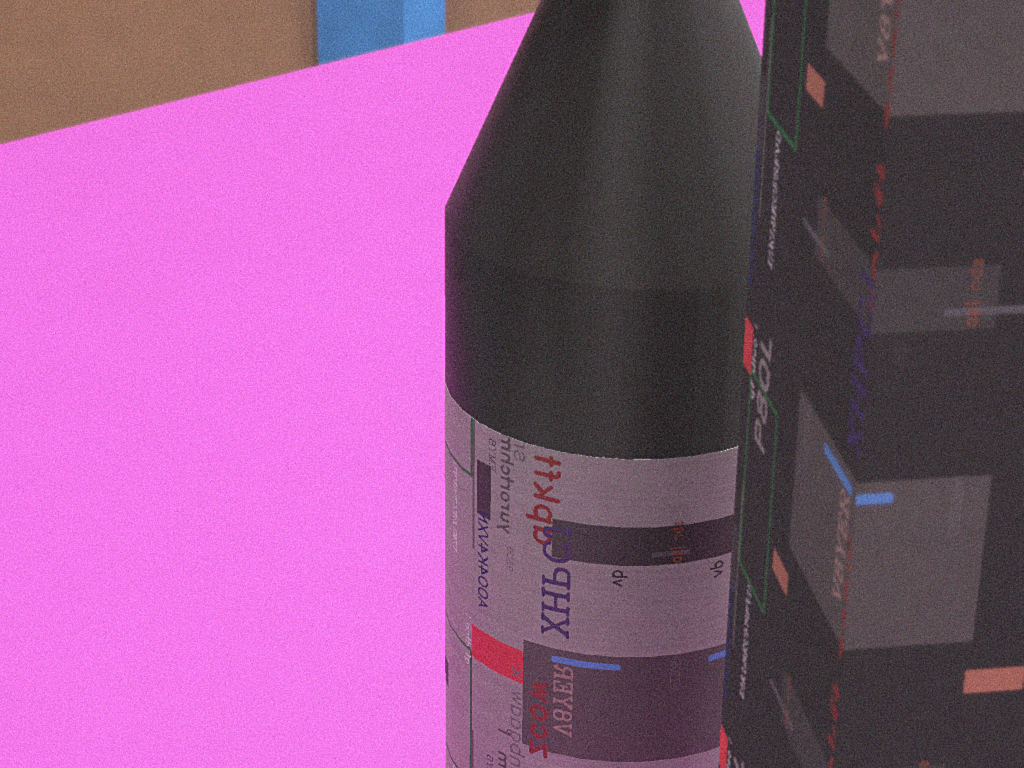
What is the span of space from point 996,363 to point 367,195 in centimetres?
73.1

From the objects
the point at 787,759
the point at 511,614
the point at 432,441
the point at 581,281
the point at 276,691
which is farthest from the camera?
the point at 432,441

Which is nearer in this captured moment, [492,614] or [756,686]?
[756,686]

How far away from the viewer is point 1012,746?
0.943 ft

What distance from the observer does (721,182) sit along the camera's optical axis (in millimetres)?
418

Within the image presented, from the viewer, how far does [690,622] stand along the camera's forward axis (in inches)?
17.66

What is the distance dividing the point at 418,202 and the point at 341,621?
346 mm

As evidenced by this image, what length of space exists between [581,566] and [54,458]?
0.352 m

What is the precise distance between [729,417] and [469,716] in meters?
0.094

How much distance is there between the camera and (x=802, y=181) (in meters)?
0.285

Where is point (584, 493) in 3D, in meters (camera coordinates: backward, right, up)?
(-0.435, 0.014, -0.021)

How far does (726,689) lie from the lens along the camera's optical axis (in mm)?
343

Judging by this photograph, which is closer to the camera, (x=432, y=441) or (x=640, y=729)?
(x=640, y=729)

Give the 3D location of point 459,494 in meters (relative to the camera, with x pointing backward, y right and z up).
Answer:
(-0.459, -0.011, -0.023)

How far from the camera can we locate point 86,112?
9.861ft

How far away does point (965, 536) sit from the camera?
27.3 cm

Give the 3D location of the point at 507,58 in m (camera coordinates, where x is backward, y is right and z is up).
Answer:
(-1.162, -0.002, 0.169)

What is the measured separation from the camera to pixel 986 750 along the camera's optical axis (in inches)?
11.30

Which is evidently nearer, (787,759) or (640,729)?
(787,759)

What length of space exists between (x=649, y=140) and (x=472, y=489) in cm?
8.4

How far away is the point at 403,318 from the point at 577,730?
416 mm

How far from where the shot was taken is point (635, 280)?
0.415 meters

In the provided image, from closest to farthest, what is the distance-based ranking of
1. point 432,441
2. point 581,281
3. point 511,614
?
point 581,281 → point 511,614 → point 432,441
